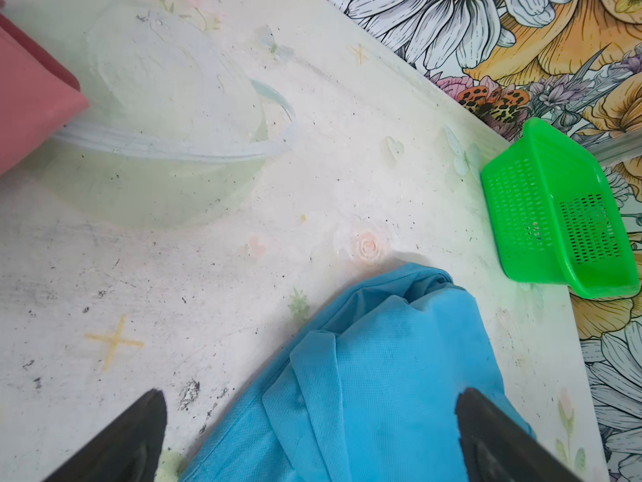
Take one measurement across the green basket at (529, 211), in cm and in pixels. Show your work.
True span ≈ 24.3 cm
Opposite edges: (527, 120), (577, 294)
Span in pixels = sqrt((577 - 527)^2 + (294 - 120)^2) = 181 px
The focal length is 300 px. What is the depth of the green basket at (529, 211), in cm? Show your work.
Depth = focal length * true span / span in pixels = 300 * 24.3 / 181 = 40.3 cm
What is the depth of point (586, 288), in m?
0.411
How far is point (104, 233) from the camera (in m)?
0.204
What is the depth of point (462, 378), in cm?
29.4
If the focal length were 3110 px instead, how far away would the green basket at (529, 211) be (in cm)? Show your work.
Depth = focal length * true span / span in pixels = 3110 * 24.3 / 181 = 417.5 cm
